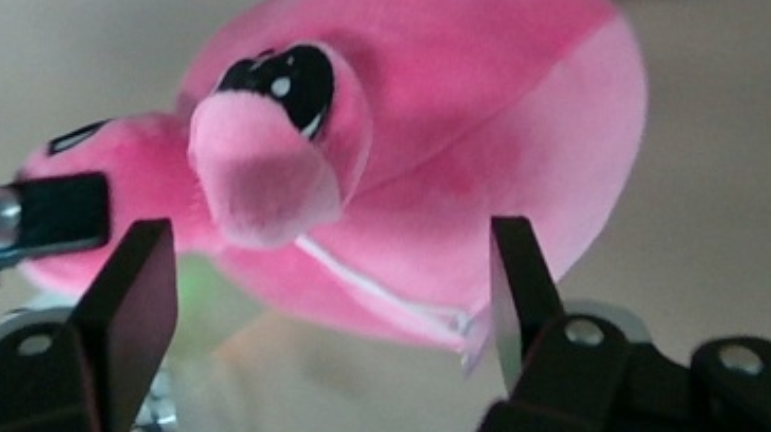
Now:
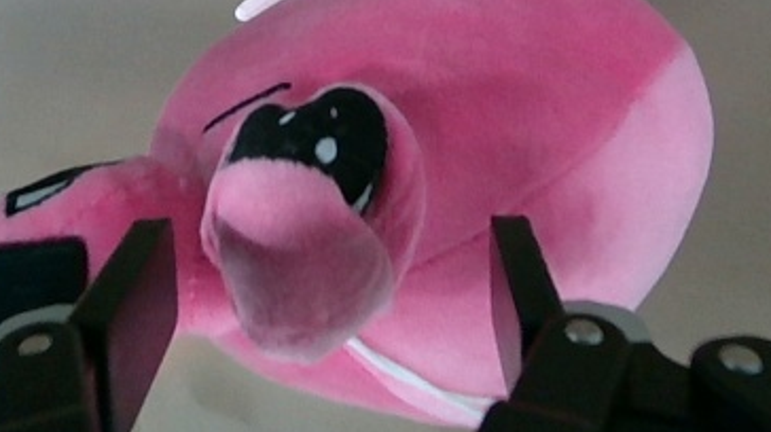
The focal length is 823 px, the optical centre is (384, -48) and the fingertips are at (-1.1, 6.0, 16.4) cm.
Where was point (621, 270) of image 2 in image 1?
[551, 202]
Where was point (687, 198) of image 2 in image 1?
[621, 143]
